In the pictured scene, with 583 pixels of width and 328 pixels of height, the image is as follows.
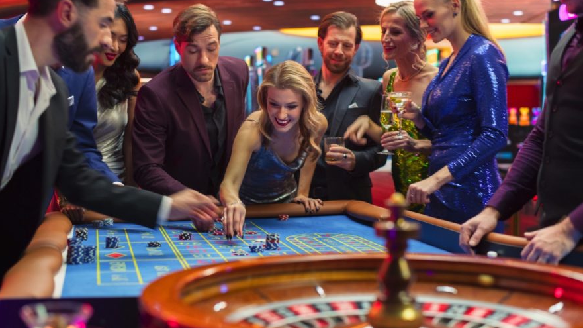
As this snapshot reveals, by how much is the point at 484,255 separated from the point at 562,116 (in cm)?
45

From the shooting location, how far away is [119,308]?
1.39 meters

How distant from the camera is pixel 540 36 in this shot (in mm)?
14993

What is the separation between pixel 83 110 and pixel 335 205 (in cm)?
122

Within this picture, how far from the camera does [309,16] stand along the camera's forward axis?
12.0 meters

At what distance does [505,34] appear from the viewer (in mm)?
15095

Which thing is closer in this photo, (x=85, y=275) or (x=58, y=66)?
(x=85, y=275)

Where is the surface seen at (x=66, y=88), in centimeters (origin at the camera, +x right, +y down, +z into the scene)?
(-76, -25, 233)

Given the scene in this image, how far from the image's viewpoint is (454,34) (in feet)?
9.01

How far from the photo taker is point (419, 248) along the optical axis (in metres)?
2.31

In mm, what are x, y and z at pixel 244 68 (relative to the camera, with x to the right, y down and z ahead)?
(-255, -517, 3761)

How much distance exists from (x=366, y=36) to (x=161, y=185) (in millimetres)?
11468

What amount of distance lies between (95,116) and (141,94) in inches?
12.9

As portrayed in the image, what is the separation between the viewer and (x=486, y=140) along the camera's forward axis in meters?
2.53

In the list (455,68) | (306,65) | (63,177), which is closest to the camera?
(63,177)

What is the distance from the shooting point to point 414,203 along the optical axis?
304 cm

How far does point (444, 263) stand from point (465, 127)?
178 centimetres

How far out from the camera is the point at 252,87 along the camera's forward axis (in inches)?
456

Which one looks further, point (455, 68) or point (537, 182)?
point (455, 68)

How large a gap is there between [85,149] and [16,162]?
3.03ft

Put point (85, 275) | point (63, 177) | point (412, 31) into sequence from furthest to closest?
point (412, 31), point (63, 177), point (85, 275)

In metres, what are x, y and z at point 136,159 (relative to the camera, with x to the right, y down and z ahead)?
(-0.74, -0.02, 3.29)

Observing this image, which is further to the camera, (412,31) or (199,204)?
(412,31)
